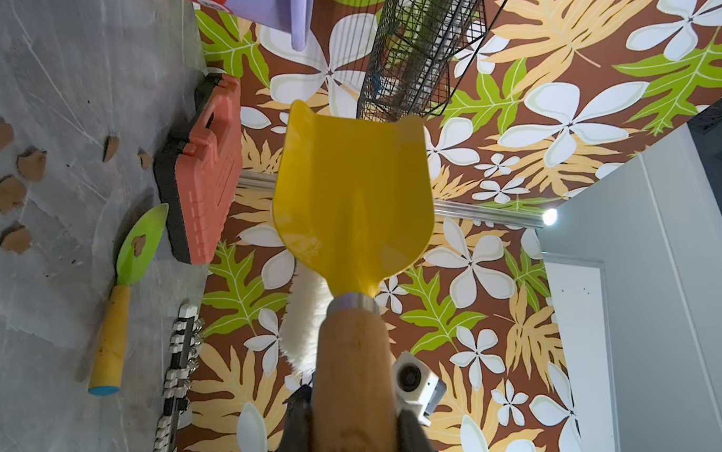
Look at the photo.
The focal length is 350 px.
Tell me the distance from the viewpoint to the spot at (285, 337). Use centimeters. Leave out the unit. 19.8
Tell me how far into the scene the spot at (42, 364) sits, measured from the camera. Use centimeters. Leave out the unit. 27.5
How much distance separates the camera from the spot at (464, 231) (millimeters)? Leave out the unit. 1076
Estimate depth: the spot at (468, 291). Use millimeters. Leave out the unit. 990
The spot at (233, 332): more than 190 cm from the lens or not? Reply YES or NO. NO.
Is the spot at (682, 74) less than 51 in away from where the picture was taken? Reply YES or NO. YES.
